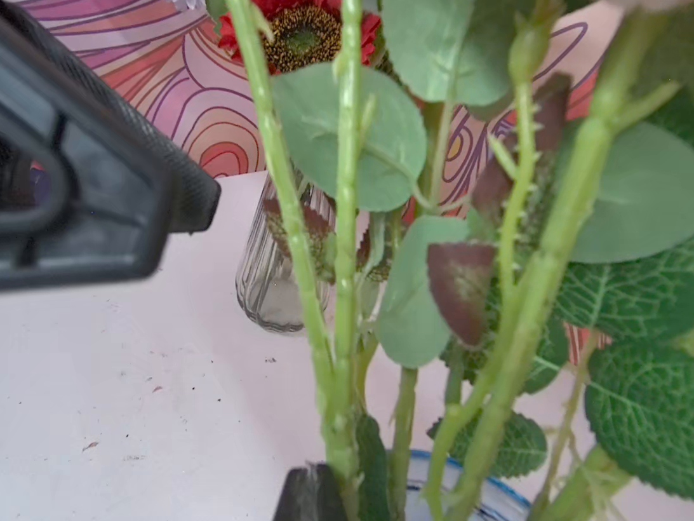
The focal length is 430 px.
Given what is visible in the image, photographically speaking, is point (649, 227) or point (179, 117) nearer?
point (649, 227)

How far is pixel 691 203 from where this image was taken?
83 millimetres

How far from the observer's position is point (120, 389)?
0.35 meters

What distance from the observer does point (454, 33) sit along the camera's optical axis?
0.09m

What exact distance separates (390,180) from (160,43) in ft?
1.91

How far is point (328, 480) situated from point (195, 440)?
0.30 meters

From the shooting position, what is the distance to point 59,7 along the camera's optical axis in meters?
0.46

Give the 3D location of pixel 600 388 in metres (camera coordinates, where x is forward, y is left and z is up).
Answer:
(0.108, -0.059, -0.028)

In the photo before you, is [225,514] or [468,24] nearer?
[468,24]

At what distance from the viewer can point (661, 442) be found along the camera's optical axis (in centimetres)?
9.6

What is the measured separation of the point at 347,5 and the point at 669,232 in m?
0.07

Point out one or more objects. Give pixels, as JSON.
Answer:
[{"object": "pale knobbly stem", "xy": [341, 328]}, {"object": "clear glass vase", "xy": [276, 288]}]

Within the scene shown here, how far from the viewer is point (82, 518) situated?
281 mm

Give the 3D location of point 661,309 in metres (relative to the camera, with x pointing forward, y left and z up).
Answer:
(0.093, -0.063, -0.009)

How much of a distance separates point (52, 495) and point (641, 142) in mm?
373

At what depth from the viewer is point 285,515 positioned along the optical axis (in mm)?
77

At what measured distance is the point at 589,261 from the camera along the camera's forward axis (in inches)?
3.64

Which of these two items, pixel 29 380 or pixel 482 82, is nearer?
pixel 482 82
